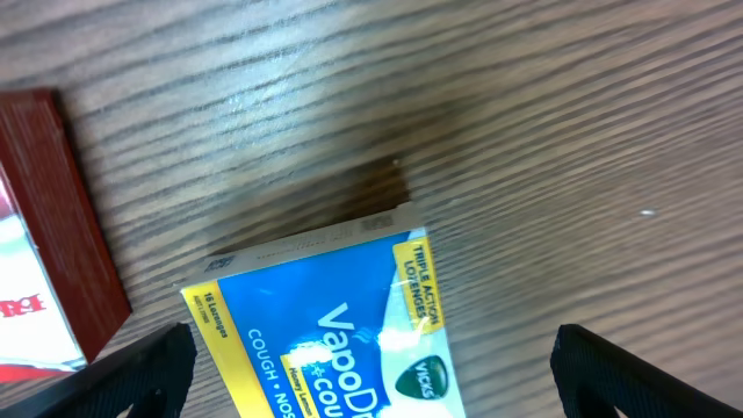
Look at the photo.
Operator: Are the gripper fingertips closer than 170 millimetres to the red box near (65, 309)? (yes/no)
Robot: Yes.
